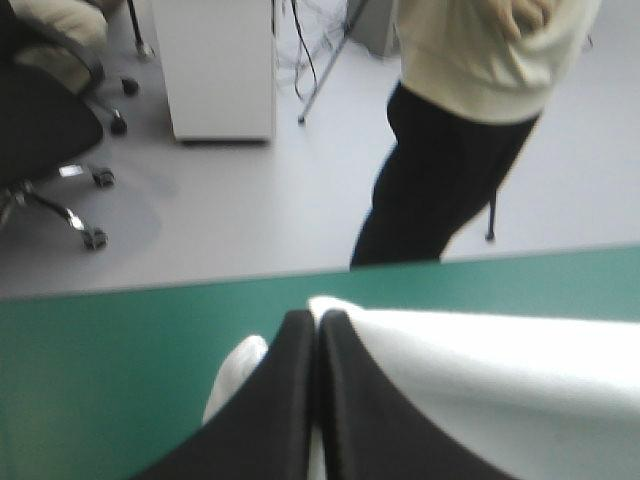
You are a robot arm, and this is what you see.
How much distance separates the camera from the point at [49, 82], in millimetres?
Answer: 1398 millimetres
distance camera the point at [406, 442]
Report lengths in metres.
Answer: 0.067 metres
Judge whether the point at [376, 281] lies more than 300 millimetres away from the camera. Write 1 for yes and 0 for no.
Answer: 1
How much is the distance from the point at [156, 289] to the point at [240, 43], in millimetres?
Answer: 1352 millimetres
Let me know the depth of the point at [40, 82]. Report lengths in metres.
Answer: 1.384 metres
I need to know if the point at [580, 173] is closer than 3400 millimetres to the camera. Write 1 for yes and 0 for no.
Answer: 1
